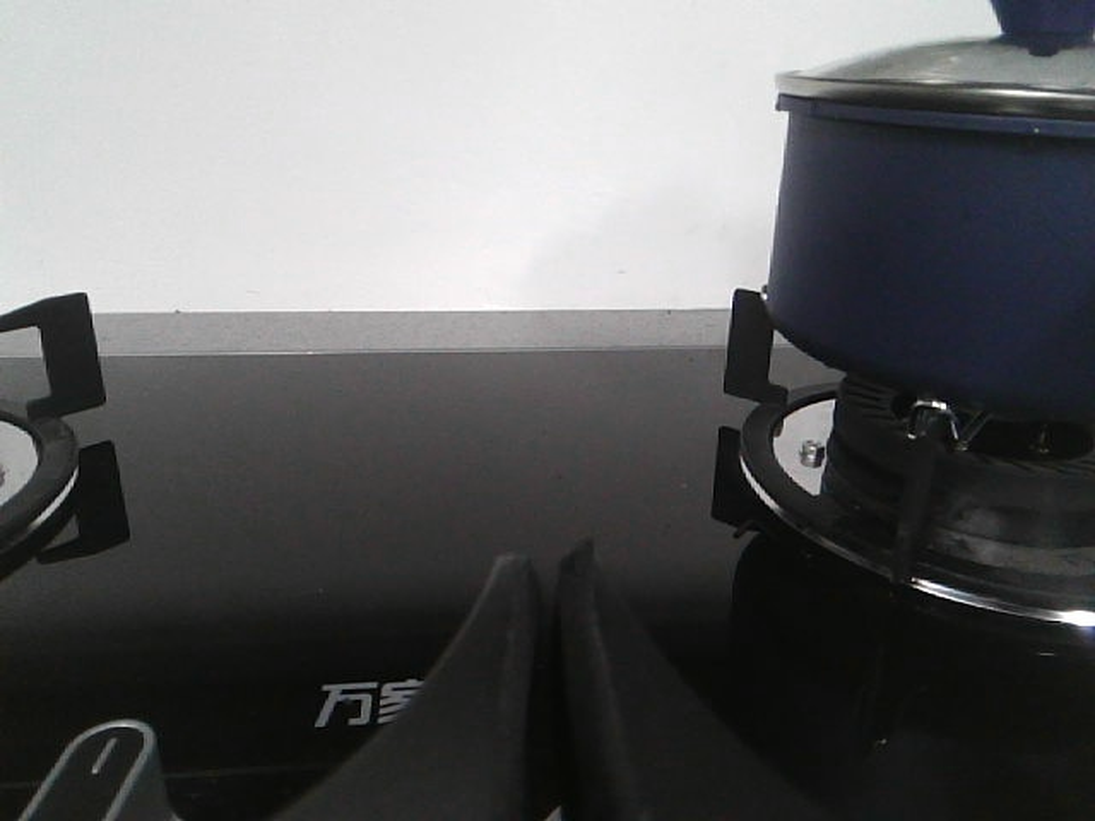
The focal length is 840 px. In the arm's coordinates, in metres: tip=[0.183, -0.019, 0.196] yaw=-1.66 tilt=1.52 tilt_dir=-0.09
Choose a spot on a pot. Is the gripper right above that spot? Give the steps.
Pot: pixel (940, 257)
Going straight down, the gripper lands: below the image
Gap right in the image ~ 0.115 m
Gap up in the image ~ 0.144 m
Image right, in the arm's axes = (cos(yaw), sin(yaw)) = (cos(-1.66), sin(-1.66)) = (-0.089, -0.996)
Image up, in the arm's axes = (-sin(yaw), cos(yaw)) = (0.996, -0.089)
Move = gap right * image right + gap up * image up = 0.115 * (-0.089, -0.996) + 0.144 * (0.996, -0.089) = (0.133, -0.127) m
Goal = tip + move = (0.183, -0.019) + (0.133, -0.127) = (0.316, -0.146) m
Distance to move = sqrt(0.133**2 + (-0.127)**2) = 0.184 m
Lined up (within 0.02 m)? 0.184 >= 0.02, so no
